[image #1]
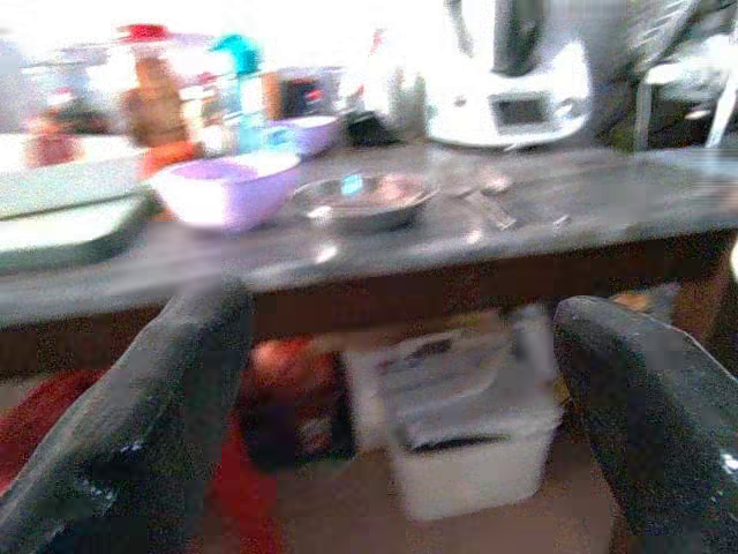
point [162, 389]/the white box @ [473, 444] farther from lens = white box @ [473, 444]
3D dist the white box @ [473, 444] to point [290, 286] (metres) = 0.635
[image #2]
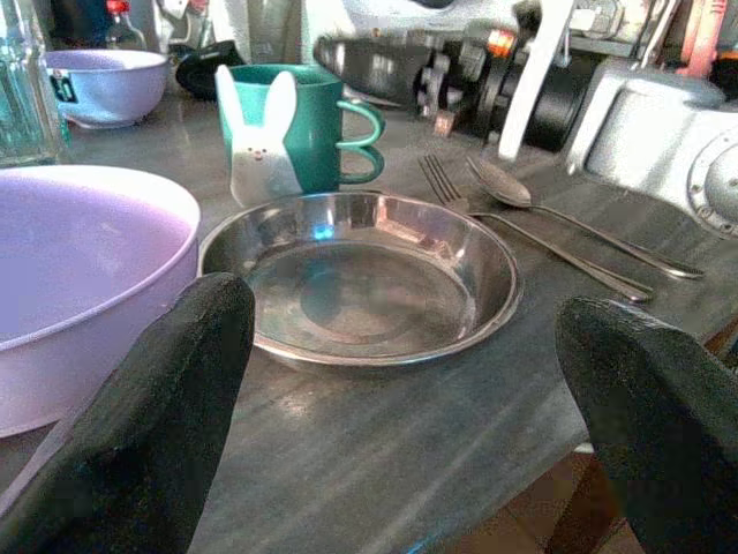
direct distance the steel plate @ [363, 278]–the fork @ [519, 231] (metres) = 0.128
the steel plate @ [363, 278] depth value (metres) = 0.255
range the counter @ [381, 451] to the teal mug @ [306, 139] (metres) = 0.185
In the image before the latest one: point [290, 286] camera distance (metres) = 0.421
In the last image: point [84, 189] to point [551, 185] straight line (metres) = 0.345
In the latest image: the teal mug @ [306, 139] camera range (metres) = 0.276
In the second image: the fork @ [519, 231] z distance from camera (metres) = 0.321
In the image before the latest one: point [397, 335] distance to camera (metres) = 1.014
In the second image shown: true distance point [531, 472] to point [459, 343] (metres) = 0.052
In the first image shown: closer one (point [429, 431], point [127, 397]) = point [127, 397]
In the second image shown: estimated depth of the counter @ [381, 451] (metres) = 0.169
